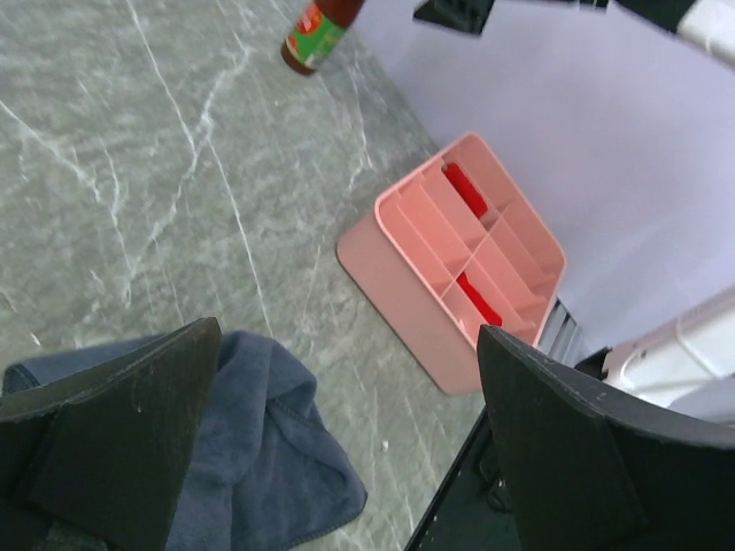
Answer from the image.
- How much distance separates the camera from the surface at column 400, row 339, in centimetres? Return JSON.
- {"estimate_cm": 49.1}
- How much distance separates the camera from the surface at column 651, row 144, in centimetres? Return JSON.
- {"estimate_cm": 59.1}
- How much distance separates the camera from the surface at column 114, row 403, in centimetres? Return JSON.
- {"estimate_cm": 8.9}
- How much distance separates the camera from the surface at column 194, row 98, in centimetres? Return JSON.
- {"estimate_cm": 44.8}
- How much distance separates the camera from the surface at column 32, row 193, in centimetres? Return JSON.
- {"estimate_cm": 32.0}
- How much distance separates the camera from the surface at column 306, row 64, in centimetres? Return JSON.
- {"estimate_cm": 55.6}
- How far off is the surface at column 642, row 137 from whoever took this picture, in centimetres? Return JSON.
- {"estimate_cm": 59.2}
